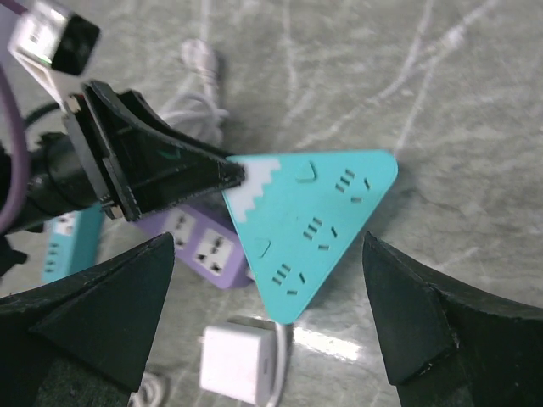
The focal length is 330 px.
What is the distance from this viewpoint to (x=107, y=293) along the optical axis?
0.093 m

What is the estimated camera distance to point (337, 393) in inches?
10.27

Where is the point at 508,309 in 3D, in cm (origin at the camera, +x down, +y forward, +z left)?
(2.3, 7.0, -4.9)

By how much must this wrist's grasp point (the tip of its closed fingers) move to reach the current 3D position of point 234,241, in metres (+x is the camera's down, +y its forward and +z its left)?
(0.016, 0.141, 0.032)

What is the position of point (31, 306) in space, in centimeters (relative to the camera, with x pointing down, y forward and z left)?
(2.2, 7.1, 5.3)

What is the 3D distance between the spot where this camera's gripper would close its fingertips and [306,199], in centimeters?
10.2

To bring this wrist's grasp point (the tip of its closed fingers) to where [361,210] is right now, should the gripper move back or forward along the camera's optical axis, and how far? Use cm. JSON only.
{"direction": "forward", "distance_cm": 8.5}

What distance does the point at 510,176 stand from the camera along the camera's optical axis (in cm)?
23.3

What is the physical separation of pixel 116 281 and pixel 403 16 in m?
0.307

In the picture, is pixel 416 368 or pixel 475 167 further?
pixel 475 167

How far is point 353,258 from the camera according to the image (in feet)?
0.895

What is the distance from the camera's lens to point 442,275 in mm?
97

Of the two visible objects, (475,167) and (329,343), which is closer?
(475,167)

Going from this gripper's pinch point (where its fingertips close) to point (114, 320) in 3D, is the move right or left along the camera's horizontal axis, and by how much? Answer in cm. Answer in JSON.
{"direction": "left", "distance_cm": 4.3}

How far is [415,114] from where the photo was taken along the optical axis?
0.882ft

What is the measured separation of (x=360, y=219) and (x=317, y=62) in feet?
0.553

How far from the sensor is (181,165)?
0.237 m

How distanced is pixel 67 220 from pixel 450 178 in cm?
41.5

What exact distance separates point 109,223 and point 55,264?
0.248 feet

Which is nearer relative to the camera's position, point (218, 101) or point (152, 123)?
point (152, 123)

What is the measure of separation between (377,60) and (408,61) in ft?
0.085

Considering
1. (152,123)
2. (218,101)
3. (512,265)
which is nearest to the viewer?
(512,265)

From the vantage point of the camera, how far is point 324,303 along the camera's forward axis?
0.277m

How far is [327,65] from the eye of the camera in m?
0.313

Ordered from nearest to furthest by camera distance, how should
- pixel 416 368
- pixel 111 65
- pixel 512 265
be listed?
pixel 416 368 → pixel 512 265 → pixel 111 65

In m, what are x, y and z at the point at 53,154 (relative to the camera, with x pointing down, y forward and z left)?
(-0.034, 0.239, 0.163)

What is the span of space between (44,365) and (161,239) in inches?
2.80
